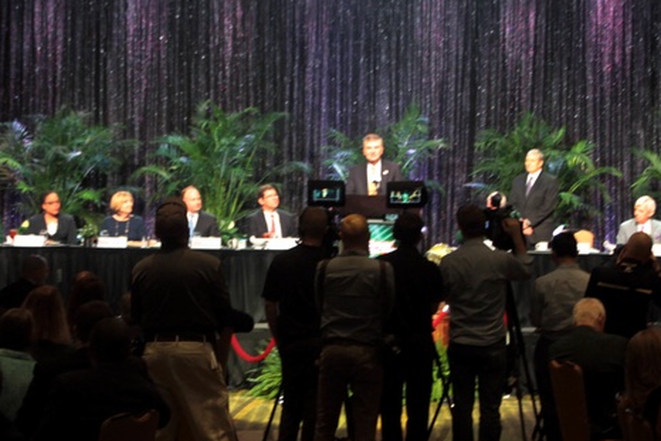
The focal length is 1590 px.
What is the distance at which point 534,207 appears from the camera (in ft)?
46.3

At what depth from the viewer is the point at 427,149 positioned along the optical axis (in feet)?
52.2

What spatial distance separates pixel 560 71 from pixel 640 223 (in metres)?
3.01

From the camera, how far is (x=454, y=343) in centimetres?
892

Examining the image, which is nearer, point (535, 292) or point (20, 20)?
point (535, 292)

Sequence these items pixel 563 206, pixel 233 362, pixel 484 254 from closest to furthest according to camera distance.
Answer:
pixel 484 254
pixel 233 362
pixel 563 206

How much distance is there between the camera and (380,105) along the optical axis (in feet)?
53.8

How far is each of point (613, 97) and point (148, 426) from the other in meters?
11.3

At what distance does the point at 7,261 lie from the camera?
13.1m

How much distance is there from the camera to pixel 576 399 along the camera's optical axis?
7.45m

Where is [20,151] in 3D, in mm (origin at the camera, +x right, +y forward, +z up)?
(-3014, 15554, 677)

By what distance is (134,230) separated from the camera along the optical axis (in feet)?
45.6

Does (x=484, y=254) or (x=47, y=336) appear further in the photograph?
(x=484, y=254)

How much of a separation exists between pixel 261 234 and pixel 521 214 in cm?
287

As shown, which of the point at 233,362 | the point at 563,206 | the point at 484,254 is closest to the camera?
the point at 484,254

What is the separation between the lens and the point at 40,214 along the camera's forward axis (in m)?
14.8

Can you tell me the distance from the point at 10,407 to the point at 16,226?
33.3 feet

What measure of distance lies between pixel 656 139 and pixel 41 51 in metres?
6.36

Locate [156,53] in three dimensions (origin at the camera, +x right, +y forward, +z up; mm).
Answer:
(-1785, 16382, 1721)

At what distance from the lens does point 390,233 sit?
11555 mm

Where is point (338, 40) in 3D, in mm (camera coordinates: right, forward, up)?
(81, 16368, 1858)

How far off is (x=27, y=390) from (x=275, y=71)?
10.3 metres

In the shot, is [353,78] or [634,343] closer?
[634,343]
